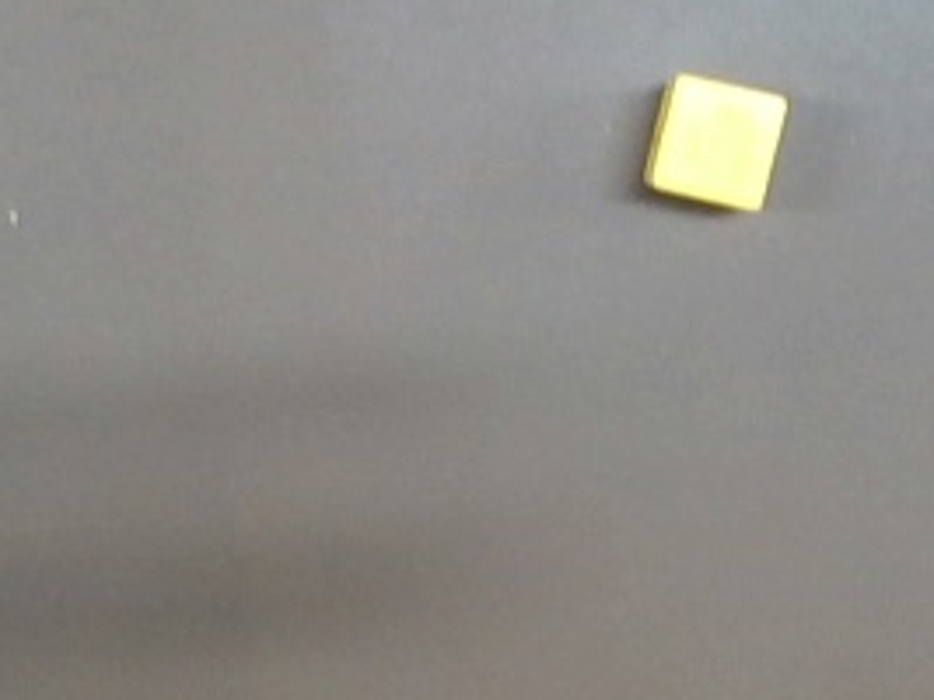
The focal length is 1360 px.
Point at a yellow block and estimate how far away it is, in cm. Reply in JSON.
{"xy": [715, 141], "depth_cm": 60.6}
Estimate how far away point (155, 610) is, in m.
0.69
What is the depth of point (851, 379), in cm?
65.3
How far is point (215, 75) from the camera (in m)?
0.64
